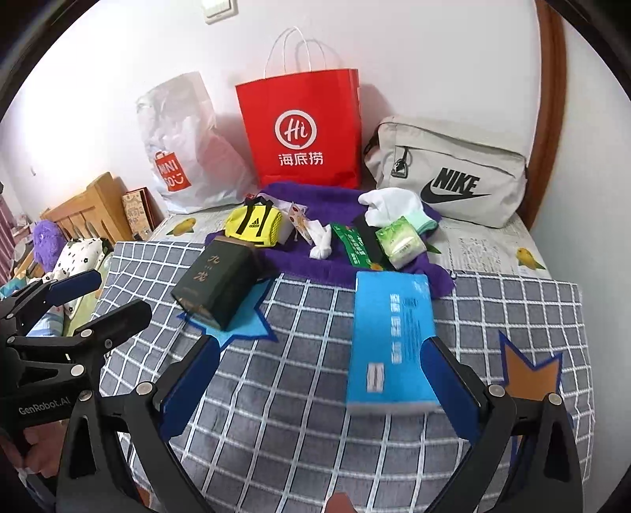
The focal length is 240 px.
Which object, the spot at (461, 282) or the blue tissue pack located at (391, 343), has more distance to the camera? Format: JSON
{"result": "spot at (461, 282)"}
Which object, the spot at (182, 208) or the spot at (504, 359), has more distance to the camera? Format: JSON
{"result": "spot at (182, 208)"}
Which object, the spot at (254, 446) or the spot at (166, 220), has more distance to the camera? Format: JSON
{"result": "spot at (166, 220)"}
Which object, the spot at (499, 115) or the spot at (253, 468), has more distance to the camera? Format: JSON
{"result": "spot at (499, 115)"}
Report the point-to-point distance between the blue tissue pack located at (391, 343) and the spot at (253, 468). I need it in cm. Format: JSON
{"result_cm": 19.8}
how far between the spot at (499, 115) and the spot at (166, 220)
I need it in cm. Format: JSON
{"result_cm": 89.9}
